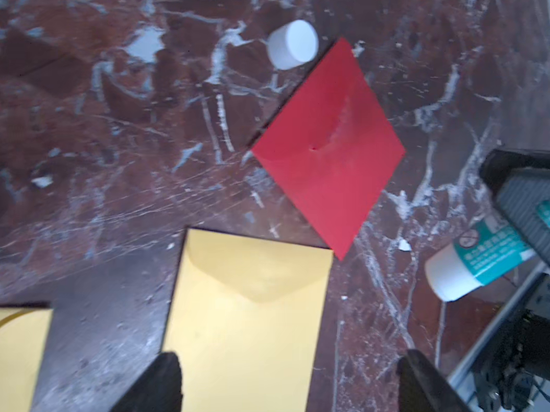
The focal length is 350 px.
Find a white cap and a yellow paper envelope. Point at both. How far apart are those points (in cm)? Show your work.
White cap: pixel (293, 43), depth: about 20.9 cm
Yellow paper envelope: pixel (252, 286), depth: about 21.6 cm
Offset across the image: about 14.0 cm
Depth offset = 21.6 - 20.9 = 0.7 cm
Total distance = sqrt(offset across the image^2 + depth offset^2) = sqrt(14.0^2 + 0.7^2) = 14.0 cm
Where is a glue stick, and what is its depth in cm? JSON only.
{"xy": [488, 249], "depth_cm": 15.6}
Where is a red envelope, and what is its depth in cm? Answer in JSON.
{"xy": [328, 149], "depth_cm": 24.9}
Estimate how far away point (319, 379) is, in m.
0.253
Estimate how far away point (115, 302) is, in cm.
17.4
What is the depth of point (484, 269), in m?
0.157
